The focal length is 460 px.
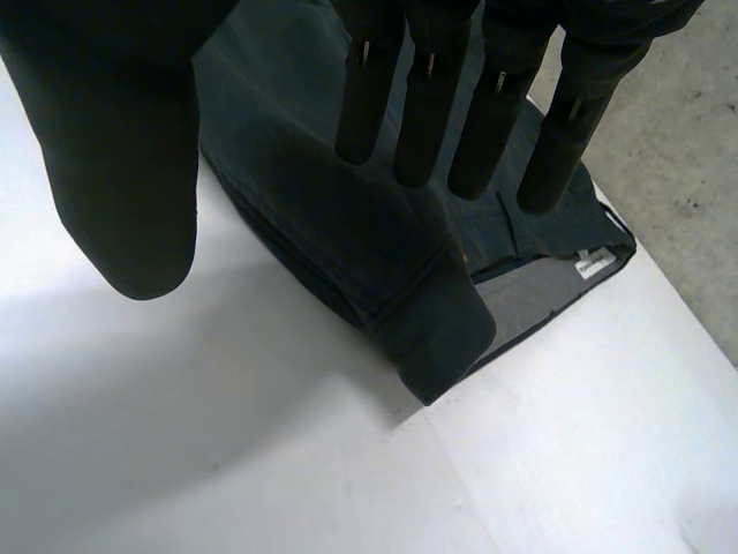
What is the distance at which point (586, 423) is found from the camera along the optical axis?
0.289 m

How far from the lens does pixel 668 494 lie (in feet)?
0.990

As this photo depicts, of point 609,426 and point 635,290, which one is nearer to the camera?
point 609,426

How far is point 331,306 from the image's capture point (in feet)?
0.719

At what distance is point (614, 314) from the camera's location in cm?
40.4

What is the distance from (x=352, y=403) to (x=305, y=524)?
5.3 centimetres

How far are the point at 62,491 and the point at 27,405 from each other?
3.0cm

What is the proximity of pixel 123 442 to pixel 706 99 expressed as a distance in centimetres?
69.2

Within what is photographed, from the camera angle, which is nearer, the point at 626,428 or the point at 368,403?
the point at 368,403

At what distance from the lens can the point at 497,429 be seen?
248 millimetres

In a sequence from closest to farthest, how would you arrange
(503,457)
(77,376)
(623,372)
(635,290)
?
(77,376)
(503,457)
(623,372)
(635,290)

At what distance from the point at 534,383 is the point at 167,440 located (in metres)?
0.212

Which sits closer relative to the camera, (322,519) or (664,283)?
(322,519)

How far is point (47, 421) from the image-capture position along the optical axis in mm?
149

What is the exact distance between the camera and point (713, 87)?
1.784 feet

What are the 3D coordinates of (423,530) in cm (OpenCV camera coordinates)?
(2.6, 11.5, 20.1)

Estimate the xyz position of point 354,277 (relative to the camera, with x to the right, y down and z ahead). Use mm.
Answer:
(-5, 2, 211)

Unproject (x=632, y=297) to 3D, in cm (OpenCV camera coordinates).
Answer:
(27.5, 2.5, 46.3)

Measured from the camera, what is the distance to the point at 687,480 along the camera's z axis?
32.5 centimetres

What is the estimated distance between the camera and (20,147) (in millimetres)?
190

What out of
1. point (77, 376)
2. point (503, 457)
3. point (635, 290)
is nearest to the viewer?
point (77, 376)

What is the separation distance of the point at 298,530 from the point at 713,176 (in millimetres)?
632

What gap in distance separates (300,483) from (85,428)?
0.267 feet
